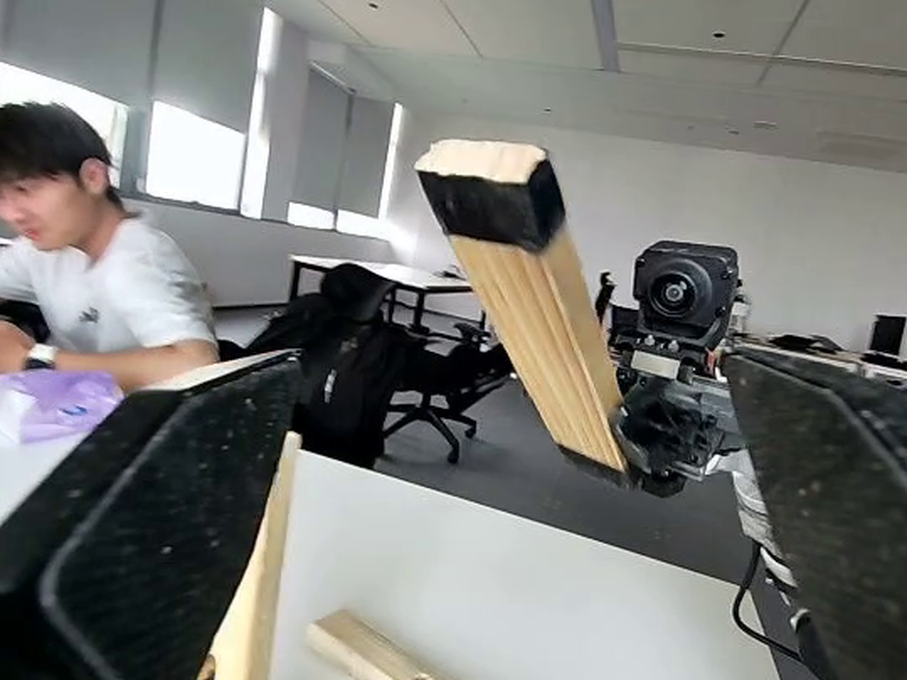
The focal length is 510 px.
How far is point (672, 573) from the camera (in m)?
0.588
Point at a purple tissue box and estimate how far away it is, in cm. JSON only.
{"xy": [39, 404], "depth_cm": 59.7}
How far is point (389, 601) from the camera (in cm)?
45.8
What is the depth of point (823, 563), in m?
0.067
